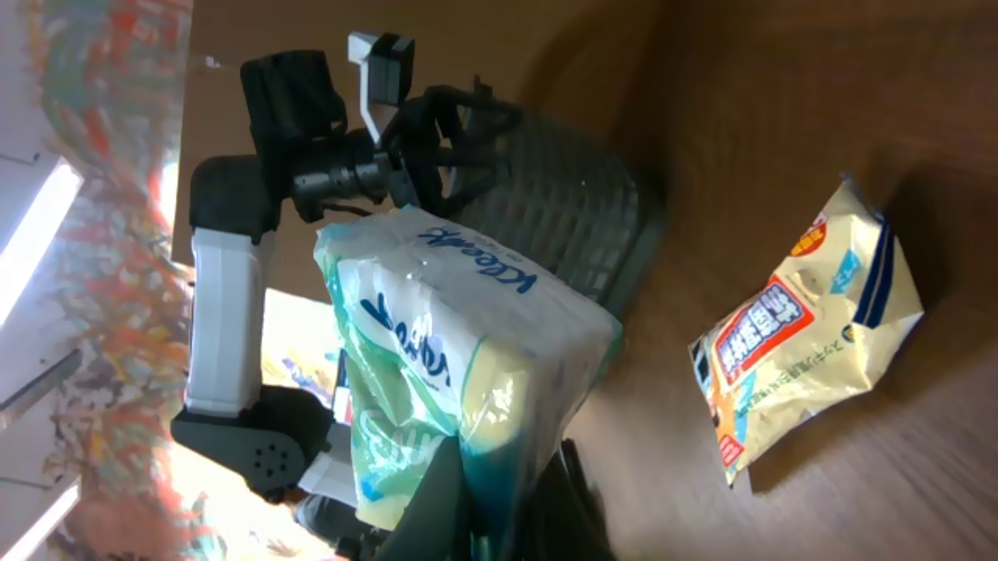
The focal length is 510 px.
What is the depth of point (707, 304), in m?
0.528
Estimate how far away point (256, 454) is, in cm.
48.9
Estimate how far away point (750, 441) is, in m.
0.373
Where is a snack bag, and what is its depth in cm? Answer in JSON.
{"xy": [799, 351], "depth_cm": 33.9}
